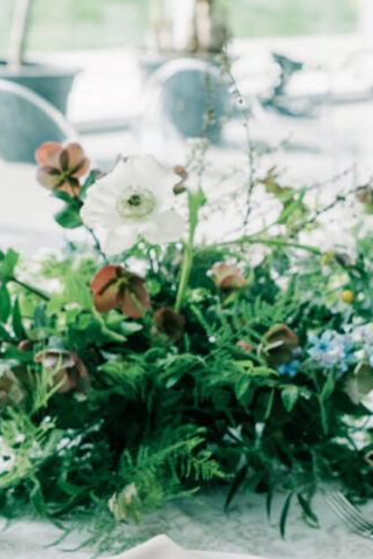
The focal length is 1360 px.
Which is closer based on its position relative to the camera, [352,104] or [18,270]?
[18,270]

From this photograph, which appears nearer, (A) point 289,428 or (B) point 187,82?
(A) point 289,428

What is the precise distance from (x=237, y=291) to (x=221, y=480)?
0.60ft

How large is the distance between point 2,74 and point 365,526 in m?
3.61

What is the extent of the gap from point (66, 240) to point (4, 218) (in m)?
0.59

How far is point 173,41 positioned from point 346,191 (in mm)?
4404

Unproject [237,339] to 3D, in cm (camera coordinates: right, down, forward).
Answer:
(5, 6, 126)

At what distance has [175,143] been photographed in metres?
2.38

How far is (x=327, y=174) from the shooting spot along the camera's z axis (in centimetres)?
224

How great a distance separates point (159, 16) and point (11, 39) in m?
0.84

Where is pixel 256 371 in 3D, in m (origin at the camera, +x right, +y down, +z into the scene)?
(0.06, 0.08, 1.20)

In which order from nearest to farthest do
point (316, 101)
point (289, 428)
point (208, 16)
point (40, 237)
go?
1. point (289, 428)
2. point (40, 237)
3. point (316, 101)
4. point (208, 16)

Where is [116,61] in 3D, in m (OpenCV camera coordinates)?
(-0.30, -0.92, 5.75)

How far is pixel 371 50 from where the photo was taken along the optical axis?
271cm

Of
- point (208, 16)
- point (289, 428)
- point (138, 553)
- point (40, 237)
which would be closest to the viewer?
point (138, 553)

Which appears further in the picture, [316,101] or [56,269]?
[316,101]

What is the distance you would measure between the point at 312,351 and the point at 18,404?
27 cm

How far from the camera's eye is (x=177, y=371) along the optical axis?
1.22 m

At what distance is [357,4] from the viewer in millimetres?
6686

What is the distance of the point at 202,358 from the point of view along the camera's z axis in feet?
3.99

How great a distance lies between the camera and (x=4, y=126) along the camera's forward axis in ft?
6.94

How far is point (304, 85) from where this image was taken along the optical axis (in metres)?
2.34

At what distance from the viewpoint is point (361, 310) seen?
1356 mm
